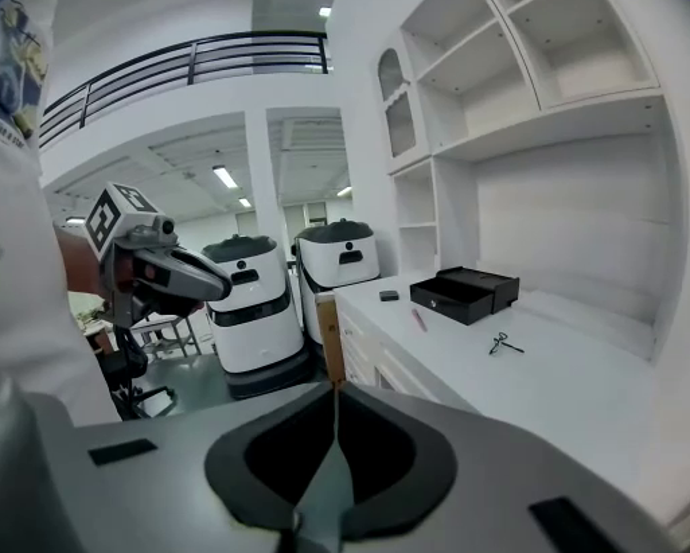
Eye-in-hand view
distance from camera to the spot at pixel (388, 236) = 1.48 meters
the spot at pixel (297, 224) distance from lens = 4.25 meters
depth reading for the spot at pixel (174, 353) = 1.96 meters
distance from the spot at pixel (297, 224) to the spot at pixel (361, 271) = 3.27 meters
